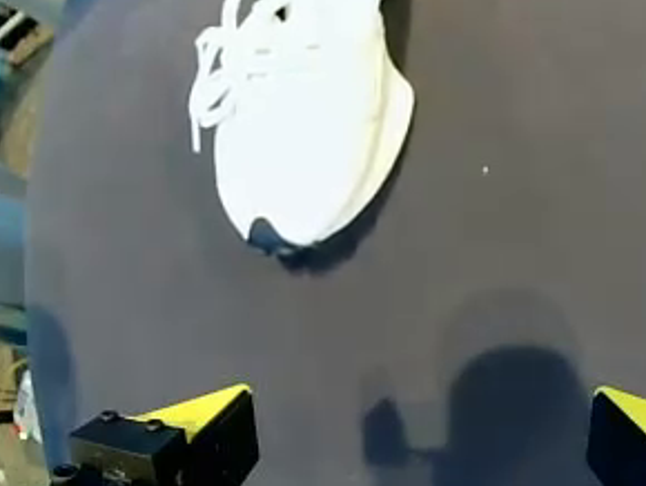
Given the sneaker located at (315,36) and the point at (159,362), the farther one from the lens is the point at (159,362).
The straight-line distance between the point at (159,362) and the point at (116,12) is 343 mm.
Between the point at (524,404) and the point at (326,409), the one lying at greater depth is the point at (326,409).
The distance of the sneaker located at (315,36) from the point at (326,409) is about 198 mm.
The depth of the point at (212,219) is 302 mm.
Of the point at (116,12) and the point at (110,331), the one farther from the camera is the point at (116,12).
Looking through the camera, the point at (27,192) is about 399 mm away.
